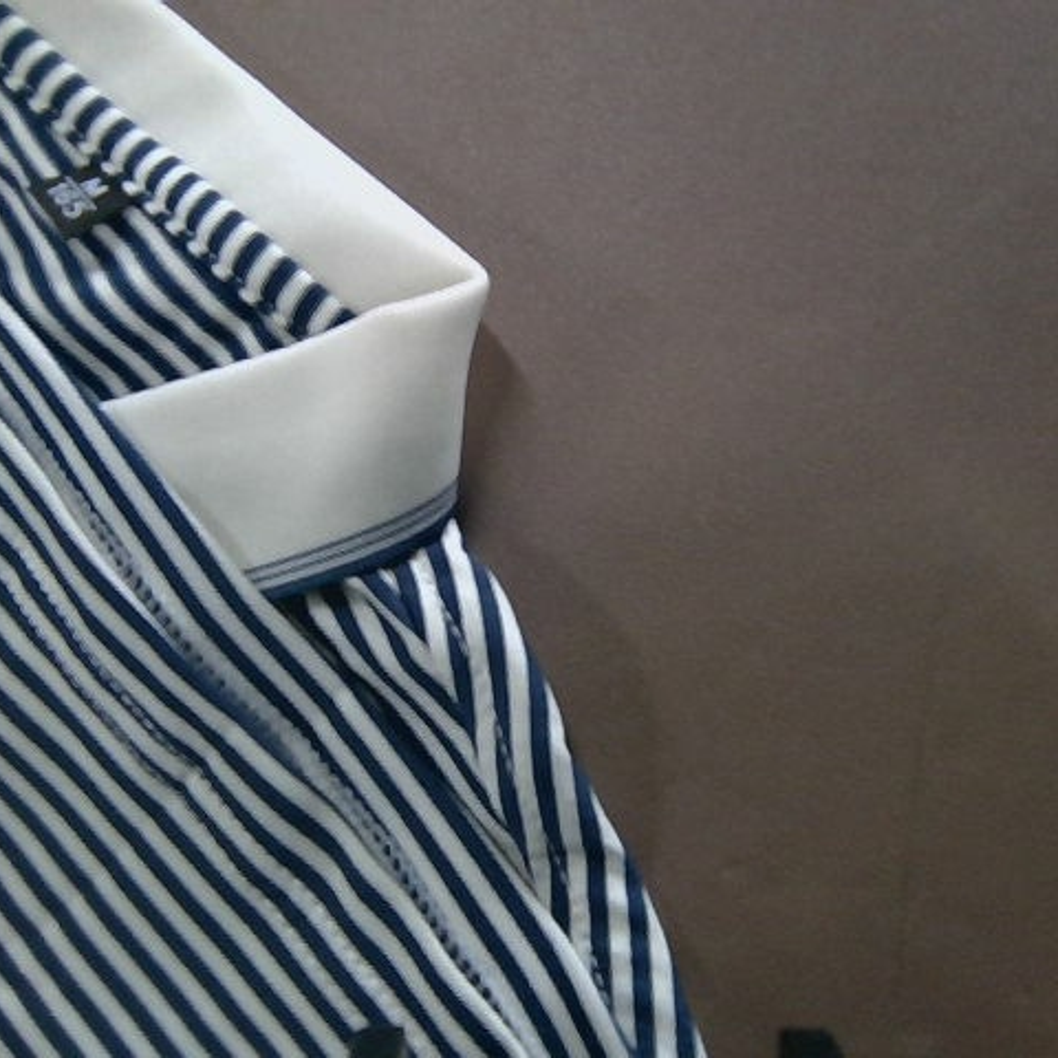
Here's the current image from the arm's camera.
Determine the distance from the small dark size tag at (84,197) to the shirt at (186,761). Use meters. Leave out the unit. 0.104
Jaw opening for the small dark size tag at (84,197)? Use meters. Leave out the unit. 0.014
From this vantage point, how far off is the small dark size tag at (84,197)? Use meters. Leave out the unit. 0.186
